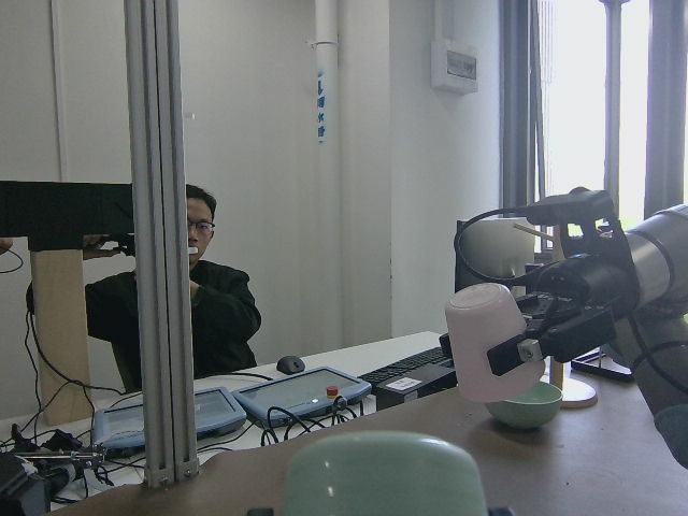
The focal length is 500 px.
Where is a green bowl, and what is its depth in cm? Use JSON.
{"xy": [533, 407], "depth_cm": 80.1}
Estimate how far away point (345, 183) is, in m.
2.739
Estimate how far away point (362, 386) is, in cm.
125.4
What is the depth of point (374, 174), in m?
2.585
